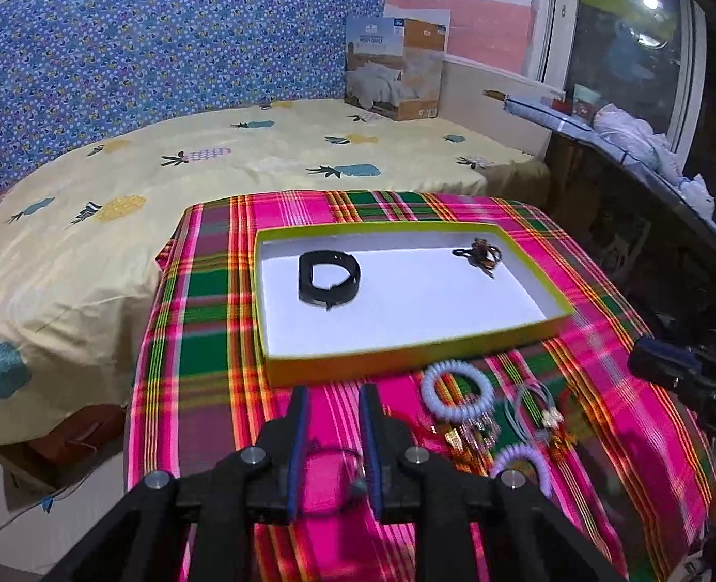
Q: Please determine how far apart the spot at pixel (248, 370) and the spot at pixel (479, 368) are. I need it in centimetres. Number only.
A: 17.4
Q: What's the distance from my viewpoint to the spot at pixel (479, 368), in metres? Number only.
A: 0.234
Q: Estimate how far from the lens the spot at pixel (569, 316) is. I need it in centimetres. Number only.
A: 25.4
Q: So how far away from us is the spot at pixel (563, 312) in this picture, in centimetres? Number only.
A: 26.8
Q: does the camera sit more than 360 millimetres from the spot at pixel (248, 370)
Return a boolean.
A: False
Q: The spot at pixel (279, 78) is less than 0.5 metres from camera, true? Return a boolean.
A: False
